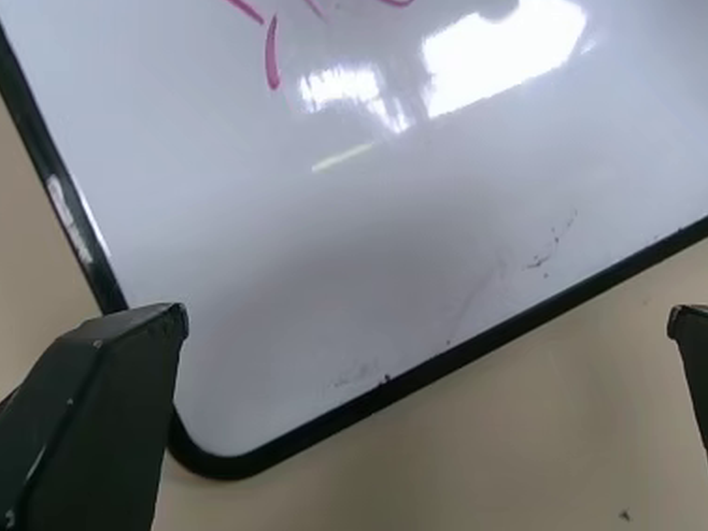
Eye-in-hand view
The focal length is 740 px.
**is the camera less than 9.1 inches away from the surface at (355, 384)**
yes

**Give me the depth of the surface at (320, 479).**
5.7 inches

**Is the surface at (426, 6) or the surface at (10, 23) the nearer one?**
the surface at (10, 23)

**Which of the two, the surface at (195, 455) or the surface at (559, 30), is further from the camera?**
the surface at (559, 30)

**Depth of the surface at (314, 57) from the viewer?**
5.8 inches

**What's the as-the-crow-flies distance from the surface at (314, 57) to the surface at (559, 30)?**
2.2 inches

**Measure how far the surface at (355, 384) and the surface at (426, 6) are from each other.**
3.2 inches

